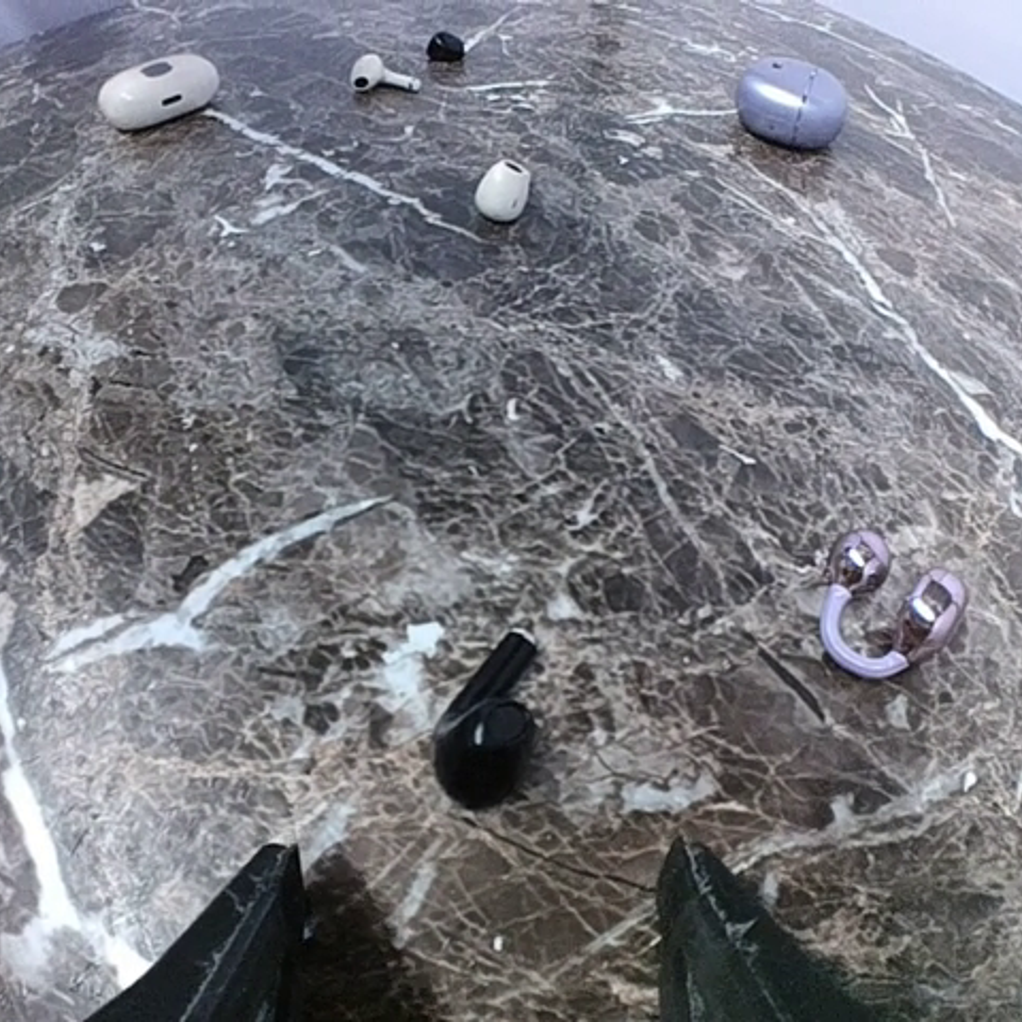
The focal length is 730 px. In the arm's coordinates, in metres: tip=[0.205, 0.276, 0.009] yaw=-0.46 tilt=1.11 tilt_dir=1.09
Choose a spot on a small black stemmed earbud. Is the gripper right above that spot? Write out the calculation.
Small black stemmed earbud: pixel (486, 735)
Going straight down, the gripper lands at: (481, 889)
Offset right in the picture ~ 0.000 m
Offset up in the picture ~ 0.020 m
Picture right, in the arm's axes = (cos(yaw), sin(yaw)) = (cos(-0.46), sin(-0.46)) = (0.896, -0.444)
Picture up, in the arm's axes = (-sin(yaw), cos(yaw)) = (0.444, 0.896)
Move = offset right * picture right + offset up * picture up = 0.000 * (0.896, -0.444) + 0.020 * (0.444, 0.896) = (0.009, 0.018) m
Target = tip + move = (0.205, 0.276) + (0.009, 0.018) = (0.214, 0.294) m
Length of the move = sqrt(0.009**2 + 0.018**2) = 0.02012 m
Lined up (within 0.02 m)? 0.02012 >= 0.02, so no
